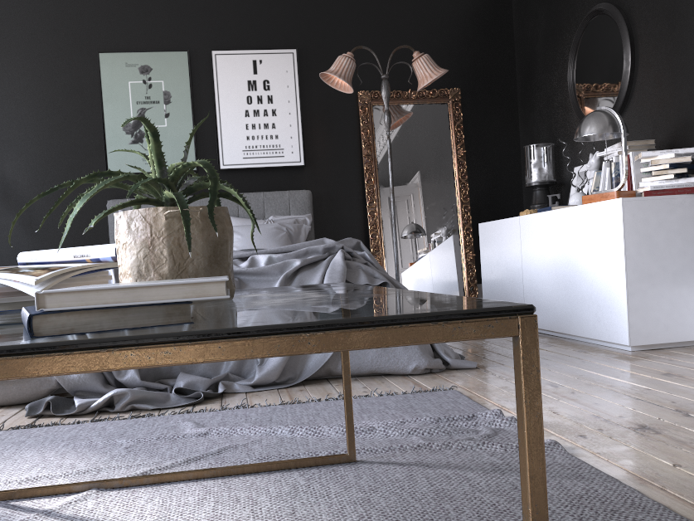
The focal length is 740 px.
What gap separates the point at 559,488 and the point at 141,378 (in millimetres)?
2462

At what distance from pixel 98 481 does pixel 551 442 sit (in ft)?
4.53

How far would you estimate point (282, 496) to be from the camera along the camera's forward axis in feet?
6.45

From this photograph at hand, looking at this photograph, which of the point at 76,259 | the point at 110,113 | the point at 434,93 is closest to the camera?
the point at 76,259

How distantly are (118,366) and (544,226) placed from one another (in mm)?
4713

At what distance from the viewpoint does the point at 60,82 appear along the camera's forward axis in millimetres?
6487

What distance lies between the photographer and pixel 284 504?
190 centimetres

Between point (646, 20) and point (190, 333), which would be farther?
point (646, 20)

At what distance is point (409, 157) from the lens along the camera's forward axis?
690cm

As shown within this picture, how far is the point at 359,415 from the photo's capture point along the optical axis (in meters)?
2.95

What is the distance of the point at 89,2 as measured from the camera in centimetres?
654

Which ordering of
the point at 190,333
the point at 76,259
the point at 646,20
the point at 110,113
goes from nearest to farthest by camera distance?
the point at 190,333
the point at 76,259
the point at 646,20
the point at 110,113

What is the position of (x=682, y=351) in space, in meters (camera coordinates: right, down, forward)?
(1.89, 0.51, 4.12)

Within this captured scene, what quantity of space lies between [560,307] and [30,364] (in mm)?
4595

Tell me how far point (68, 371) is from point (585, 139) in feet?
14.6

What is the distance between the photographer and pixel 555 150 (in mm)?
6422

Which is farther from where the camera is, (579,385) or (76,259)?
(579,385)

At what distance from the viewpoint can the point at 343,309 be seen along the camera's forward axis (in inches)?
39.1

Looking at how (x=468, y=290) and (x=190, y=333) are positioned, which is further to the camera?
(x=468, y=290)

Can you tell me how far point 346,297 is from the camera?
1307 millimetres

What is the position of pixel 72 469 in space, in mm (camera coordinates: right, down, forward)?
(-900, 687, 2386)

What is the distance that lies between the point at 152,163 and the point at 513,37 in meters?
6.30

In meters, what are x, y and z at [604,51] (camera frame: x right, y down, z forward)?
(1.89, -1.53, 5.46)
